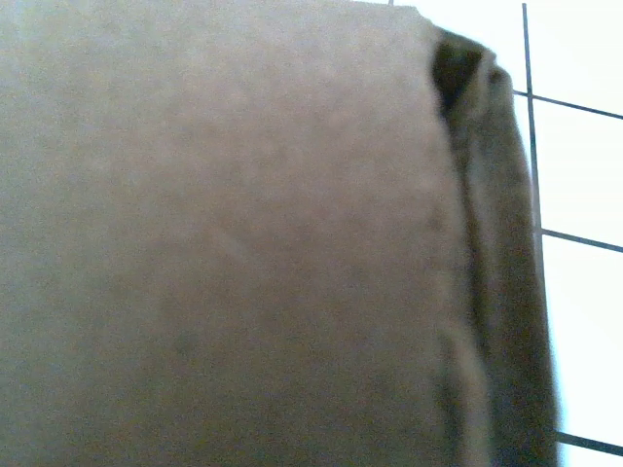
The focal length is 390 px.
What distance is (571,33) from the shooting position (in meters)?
0.280

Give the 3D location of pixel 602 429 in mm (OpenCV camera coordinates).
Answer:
(127, 84, 166)

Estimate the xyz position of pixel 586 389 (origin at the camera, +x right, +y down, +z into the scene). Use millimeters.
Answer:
(125, 69, 173)

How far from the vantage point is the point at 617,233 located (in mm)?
210

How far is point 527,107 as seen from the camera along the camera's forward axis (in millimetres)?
243

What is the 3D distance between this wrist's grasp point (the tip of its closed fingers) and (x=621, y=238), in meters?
0.207

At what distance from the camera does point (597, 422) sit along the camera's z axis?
6.57 inches

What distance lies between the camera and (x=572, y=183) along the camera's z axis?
0.727ft

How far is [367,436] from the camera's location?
6.2 centimetres

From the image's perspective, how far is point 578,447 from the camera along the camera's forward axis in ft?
0.531

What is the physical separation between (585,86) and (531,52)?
0.043 m

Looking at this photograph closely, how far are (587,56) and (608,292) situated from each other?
18.0 centimetres

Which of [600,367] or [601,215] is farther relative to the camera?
[601,215]

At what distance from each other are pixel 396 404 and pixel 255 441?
1.15 inches

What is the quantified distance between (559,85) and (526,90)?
27mm

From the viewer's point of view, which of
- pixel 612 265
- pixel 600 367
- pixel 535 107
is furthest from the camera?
pixel 535 107

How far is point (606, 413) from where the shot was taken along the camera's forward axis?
0.169 meters

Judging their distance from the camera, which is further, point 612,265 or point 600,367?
point 612,265

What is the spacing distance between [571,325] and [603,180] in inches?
3.86

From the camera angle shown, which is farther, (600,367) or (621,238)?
(621,238)

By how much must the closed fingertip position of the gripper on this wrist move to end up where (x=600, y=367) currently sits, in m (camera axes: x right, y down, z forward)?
(0.133, 0.026, 0.084)

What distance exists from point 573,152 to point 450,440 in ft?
0.781

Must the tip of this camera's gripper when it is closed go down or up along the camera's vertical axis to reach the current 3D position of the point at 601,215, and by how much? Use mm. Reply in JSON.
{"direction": "up", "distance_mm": 47}

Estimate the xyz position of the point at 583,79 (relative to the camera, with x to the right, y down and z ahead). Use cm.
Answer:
(18.6, -10.8, 26.0)

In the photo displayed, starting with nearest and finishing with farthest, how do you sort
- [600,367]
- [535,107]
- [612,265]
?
[600,367]
[612,265]
[535,107]

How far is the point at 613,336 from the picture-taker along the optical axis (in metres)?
0.185
